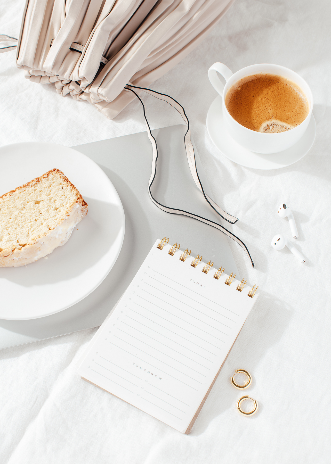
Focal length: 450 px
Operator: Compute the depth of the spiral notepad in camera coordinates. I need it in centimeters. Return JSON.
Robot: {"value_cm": 46.7}
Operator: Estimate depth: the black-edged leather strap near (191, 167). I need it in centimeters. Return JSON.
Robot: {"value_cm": 52.8}
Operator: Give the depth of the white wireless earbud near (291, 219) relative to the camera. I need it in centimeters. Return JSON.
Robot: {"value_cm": 51.2}
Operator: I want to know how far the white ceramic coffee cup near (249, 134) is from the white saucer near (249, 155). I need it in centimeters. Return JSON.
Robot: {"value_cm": 4.9}
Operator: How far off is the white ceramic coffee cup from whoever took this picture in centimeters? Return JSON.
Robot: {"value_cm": 47.8}
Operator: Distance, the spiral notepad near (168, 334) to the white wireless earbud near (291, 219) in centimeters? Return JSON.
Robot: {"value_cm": 18.9}
